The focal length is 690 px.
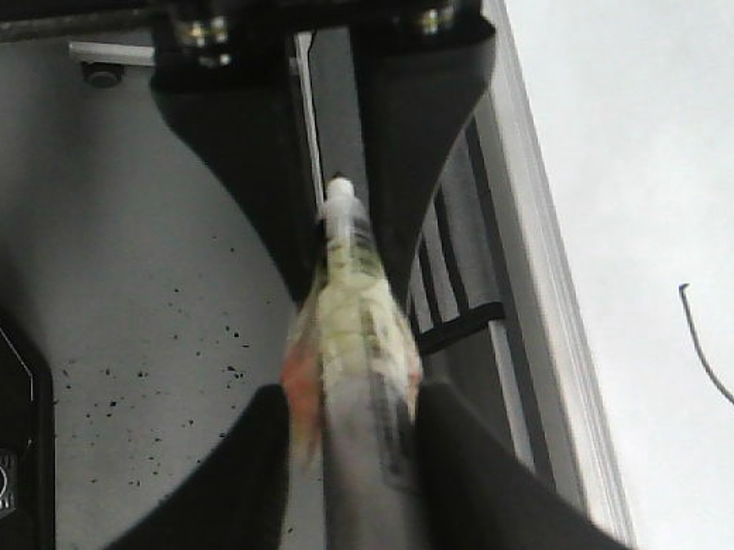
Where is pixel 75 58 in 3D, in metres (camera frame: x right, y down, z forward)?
(-0.459, -0.342, 1.078)

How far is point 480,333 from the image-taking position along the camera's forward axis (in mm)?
479

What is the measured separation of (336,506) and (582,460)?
0.262 metres

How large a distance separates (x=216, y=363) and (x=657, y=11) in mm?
869

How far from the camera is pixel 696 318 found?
306mm

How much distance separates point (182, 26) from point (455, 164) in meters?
0.393

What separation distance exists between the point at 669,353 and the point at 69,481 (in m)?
0.878

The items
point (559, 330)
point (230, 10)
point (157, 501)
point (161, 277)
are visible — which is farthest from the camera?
point (161, 277)

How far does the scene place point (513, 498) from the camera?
8.0 centimetres

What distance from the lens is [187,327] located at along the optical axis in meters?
1.072

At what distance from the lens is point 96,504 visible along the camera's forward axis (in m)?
0.962

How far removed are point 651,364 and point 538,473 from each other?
143 mm

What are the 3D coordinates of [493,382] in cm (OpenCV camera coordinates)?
(8.5, 7.2, 46.9)

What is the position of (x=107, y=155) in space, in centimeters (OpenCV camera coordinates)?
(-41.6, -19.2, 110.3)

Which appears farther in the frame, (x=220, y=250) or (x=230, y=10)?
(x=220, y=250)

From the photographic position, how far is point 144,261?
107.9 cm

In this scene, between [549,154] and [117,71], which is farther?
[117,71]

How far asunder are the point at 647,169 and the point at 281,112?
0.255 metres

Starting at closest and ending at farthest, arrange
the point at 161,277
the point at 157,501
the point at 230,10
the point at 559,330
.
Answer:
1. the point at 230,10
2. the point at 559,330
3. the point at 157,501
4. the point at 161,277

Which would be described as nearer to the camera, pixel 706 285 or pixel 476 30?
pixel 476 30

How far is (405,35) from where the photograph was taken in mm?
114

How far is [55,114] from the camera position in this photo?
109.3cm

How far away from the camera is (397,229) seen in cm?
14.2
